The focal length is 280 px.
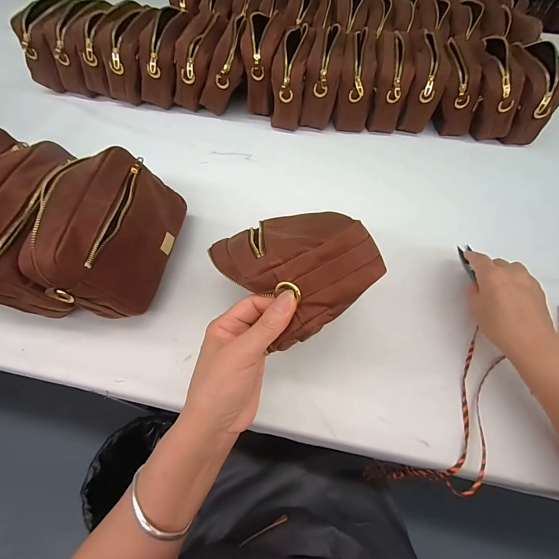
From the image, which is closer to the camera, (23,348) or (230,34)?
(23,348)

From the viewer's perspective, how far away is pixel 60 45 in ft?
1.768

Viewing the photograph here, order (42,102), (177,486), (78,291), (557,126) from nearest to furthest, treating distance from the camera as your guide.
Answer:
1. (177,486)
2. (78,291)
3. (42,102)
4. (557,126)

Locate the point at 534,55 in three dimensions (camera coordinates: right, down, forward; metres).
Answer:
(0.479, -0.420, 0.532)

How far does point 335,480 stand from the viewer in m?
0.462

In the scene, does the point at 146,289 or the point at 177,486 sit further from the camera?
the point at 146,289

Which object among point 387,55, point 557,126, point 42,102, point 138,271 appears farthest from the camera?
point 557,126

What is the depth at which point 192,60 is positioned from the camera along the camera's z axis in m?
0.519

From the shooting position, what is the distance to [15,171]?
0.307m

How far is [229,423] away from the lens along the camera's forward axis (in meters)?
0.209

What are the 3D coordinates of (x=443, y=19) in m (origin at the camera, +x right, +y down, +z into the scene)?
(0.355, -0.564, 0.616)

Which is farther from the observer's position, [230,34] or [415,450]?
[230,34]

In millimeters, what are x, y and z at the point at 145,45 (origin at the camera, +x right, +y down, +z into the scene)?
(-241, -421, 514)

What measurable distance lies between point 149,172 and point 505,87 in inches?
24.22

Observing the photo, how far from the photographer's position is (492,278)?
31.6cm

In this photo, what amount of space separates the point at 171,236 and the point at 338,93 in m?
0.410

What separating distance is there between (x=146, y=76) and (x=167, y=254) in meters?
0.419

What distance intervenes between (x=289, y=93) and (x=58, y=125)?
453 millimetres

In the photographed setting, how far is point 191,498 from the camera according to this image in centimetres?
21.7

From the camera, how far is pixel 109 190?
1.005 ft

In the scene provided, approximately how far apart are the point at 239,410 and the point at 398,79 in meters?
0.582

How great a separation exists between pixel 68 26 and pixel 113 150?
0.408m

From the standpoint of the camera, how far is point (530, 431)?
29.6 cm
